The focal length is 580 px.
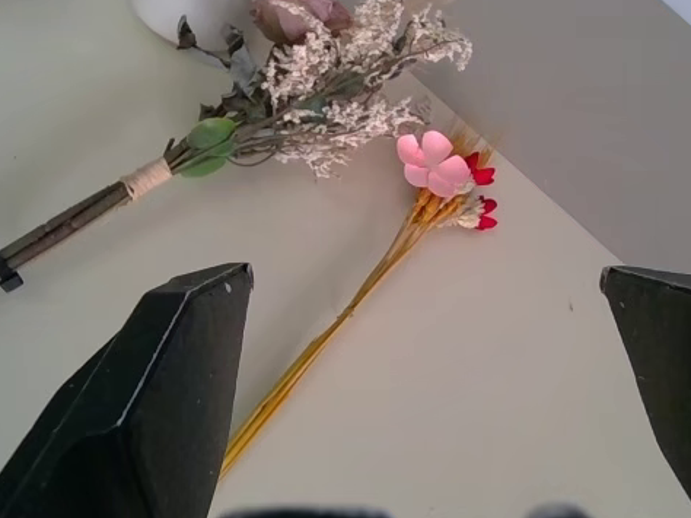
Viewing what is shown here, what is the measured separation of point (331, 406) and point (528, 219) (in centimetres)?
21.9

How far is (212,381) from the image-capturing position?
85mm

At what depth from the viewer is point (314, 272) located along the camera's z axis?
1.095 feet

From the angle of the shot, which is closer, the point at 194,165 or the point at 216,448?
the point at 216,448

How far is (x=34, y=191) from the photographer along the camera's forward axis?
0.948 feet

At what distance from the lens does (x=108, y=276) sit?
0.285 metres

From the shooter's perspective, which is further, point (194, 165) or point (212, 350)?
point (194, 165)

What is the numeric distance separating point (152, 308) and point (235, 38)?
0.249 m

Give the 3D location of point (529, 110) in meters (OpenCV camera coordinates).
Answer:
(0.161, -0.130, 0.487)

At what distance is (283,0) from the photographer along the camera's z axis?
0.307m

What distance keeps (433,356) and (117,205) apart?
195mm

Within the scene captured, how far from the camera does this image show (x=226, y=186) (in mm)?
330

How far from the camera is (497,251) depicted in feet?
1.325

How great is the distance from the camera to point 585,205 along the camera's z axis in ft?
1.532

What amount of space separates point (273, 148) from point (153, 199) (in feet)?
0.240

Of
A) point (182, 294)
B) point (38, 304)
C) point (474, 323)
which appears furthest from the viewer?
point (474, 323)

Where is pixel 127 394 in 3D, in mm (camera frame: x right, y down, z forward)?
(-23, 15, 64)

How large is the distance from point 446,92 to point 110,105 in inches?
9.84

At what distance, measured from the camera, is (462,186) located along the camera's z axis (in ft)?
1.320

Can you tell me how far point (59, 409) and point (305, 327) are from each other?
257mm

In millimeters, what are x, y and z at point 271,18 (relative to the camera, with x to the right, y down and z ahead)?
(-40, -133, 313)

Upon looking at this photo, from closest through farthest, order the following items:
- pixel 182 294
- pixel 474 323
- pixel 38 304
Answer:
pixel 182 294, pixel 38 304, pixel 474 323

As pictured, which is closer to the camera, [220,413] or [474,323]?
[220,413]
